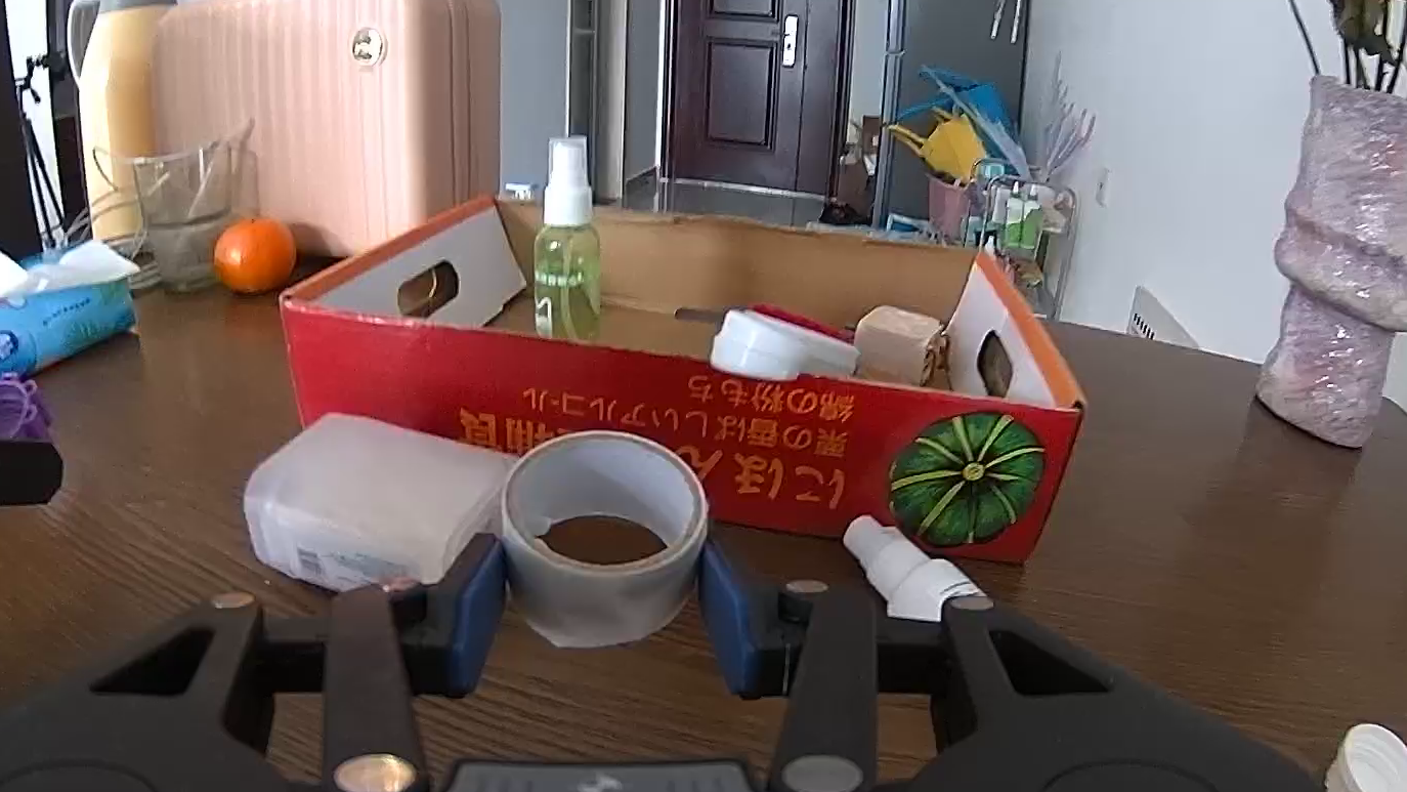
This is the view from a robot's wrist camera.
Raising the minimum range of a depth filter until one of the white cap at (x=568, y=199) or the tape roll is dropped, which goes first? the tape roll
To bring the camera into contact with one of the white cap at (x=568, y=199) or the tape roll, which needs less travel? the tape roll
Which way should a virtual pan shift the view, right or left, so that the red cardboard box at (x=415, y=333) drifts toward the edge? right
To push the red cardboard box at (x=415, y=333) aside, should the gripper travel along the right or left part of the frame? left
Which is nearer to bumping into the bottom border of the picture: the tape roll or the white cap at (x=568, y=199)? the tape roll
